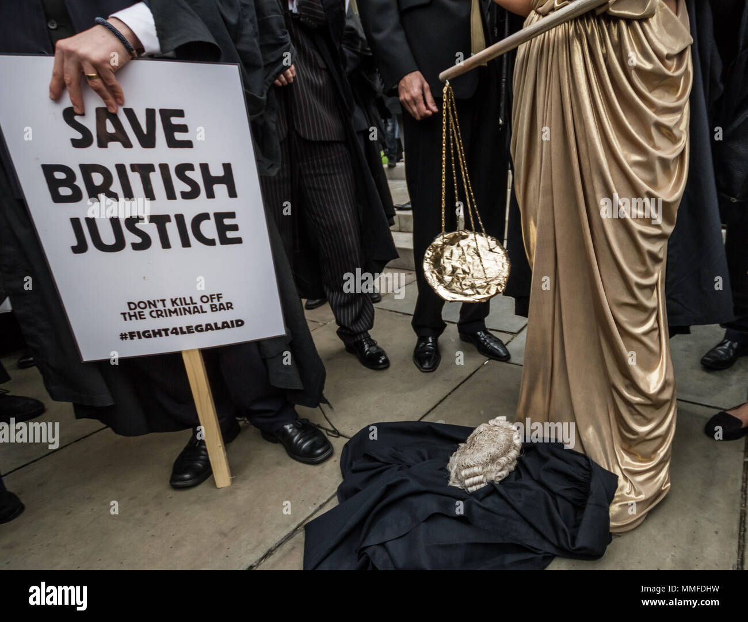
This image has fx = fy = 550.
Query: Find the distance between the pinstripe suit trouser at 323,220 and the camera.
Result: 6 ft
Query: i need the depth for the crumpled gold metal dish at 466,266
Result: 5 ft
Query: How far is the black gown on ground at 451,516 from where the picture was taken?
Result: 4 ft
